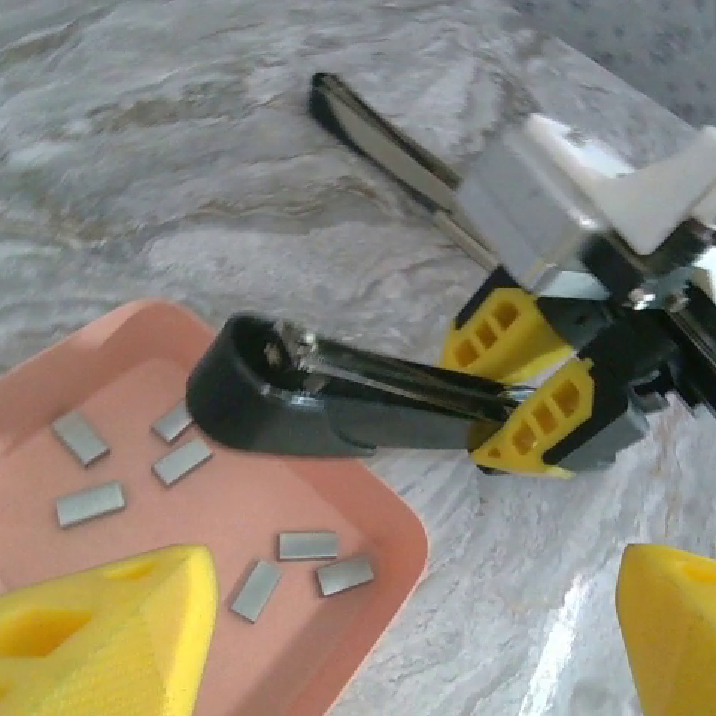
Q1. Pushing the staples seen at [182, 461] leftward: does that bring it nearer the image centre?
A1. No.

Q2. From the camera's spot, on which side of the staples seen at [182, 461] should I tell someone to look for the stapler seen at [327, 403], left or right?
A2. Right.

Q3. If the two objects were slid sideways until they lined up along the camera's line of sight, which would be blocked from view, the staples seen at [182, 461] or the stapler seen at [327, 403]?
A3. The staples.

